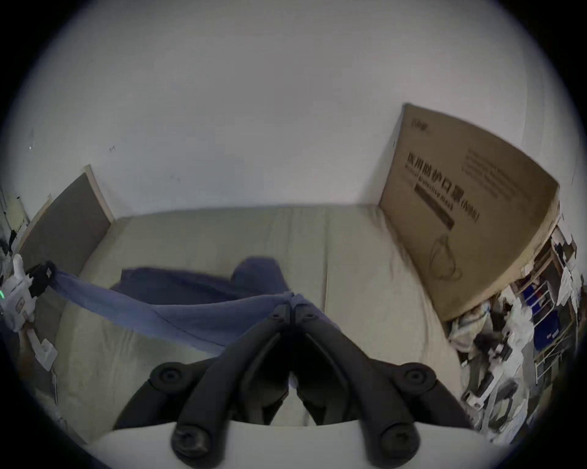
From the viewpoint of this photo, the spot at pixel column 345, row 124 is 51.6 cm away.
The distance between the lens and the spot at pixel column 276, row 131 is 52.8 cm.
The spot at pixel column 277, row 280 lies at roughly 44.9 cm from the camera.
Of the spot at pixel column 201, row 162 and the spot at pixel column 333, row 106, the more remote from the camera is the spot at pixel column 201, row 162.
From where the picture was taken, the spot at pixel column 431, row 226 is about 43.2 cm away.
